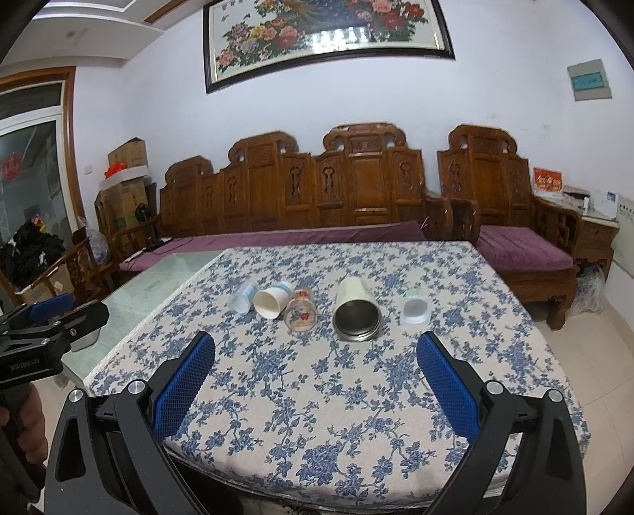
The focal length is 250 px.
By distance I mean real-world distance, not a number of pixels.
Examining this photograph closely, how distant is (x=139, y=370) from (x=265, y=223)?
1.370 meters

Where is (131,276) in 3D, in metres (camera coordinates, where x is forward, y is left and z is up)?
(1.401, 1.303, -0.120)

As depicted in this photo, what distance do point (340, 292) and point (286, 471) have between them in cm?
34.2

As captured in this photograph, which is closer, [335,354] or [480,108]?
[335,354]

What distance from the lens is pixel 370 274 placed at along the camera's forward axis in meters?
0.692

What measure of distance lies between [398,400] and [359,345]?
142mm

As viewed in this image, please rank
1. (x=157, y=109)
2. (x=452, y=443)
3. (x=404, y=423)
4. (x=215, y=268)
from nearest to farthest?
(x=452, y=443), (x=404, y=423), (x=215, y=268), (x=157, y=109)

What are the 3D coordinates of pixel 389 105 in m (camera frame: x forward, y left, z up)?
(1.329, -0.458, 0.965)

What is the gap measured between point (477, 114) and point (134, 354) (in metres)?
2.019

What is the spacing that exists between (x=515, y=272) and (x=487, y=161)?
2.735ft

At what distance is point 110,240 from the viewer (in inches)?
58.57

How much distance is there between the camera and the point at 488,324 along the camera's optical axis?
0.419 m

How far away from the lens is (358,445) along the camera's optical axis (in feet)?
0.830

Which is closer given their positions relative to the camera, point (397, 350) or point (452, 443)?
point (452, 443)

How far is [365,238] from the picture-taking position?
128.4 cm

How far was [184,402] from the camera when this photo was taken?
75 millimetres

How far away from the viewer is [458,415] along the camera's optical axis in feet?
0.213

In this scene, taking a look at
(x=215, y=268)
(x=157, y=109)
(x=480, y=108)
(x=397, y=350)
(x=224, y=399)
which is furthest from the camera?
(x=157, y=109)

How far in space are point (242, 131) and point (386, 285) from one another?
1.561 m

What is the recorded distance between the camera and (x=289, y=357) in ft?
1.408

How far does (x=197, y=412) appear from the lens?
0.313 meters

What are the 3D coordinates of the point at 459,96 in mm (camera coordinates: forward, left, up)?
(1179, -921, 1052)

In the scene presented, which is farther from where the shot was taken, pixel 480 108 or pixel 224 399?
pixel 480 108
